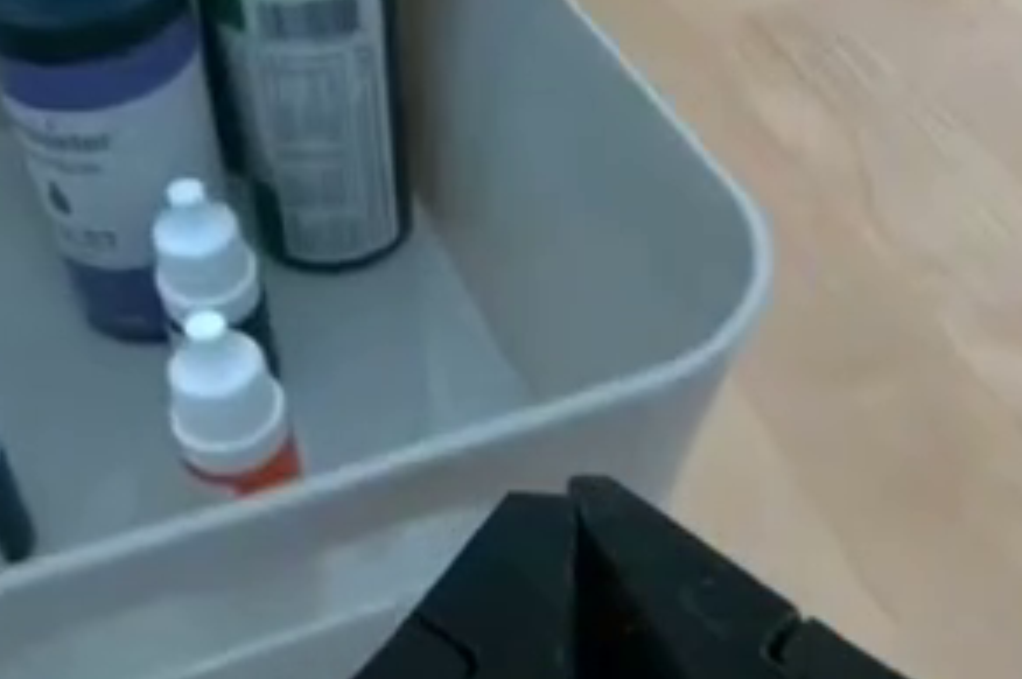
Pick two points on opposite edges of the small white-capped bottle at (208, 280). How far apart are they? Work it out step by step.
Actual span ≈ 1.8 cm
Edges: (157, 291), (260, 269)
Span in pixels = √((260 - 157)² + (291 - 269)²) = 105 px
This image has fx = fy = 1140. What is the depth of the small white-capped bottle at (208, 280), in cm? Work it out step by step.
Depth = focal length × actual span / span in pixels = 1140 × 1.8 / 105 = 19.5 cm
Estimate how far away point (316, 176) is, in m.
0.22
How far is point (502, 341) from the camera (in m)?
0.22
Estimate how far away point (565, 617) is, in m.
0.07
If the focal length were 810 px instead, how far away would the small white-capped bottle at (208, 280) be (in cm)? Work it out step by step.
Depth = focal length × actual span / span in pixels = 810 × 1.8 / 105 = 13.9 cm
